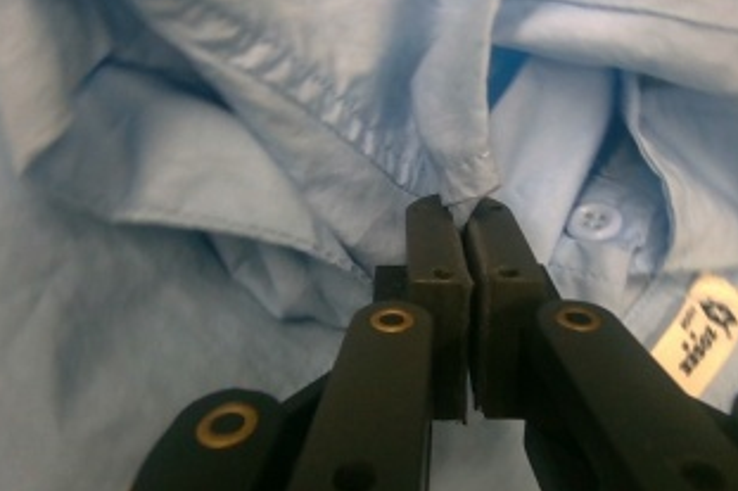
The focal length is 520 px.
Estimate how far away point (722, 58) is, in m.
0.10
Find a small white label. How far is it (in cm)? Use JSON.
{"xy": [696, 345], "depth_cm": 10.7}
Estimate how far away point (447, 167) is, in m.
0.10
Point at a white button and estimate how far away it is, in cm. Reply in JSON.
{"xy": [594, 219], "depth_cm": 11.6}
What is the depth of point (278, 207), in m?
0.11
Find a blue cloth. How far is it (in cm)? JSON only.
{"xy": [172, 152], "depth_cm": 11.3}
